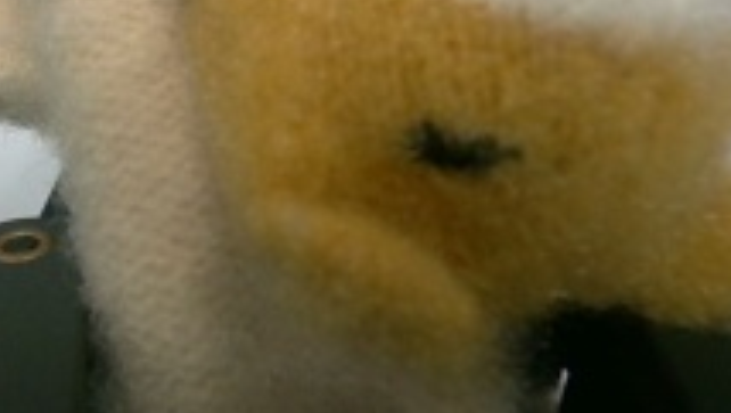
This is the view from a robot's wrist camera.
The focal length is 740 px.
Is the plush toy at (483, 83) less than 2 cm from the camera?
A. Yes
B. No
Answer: B. No
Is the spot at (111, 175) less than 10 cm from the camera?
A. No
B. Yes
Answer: B. Yes
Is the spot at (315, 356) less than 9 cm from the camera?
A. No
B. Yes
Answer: B. Yes
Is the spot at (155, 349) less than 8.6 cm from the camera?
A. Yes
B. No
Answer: A. Yes
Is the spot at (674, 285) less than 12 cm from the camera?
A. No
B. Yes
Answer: B. Yes
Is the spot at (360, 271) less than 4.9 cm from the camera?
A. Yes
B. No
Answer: B. No
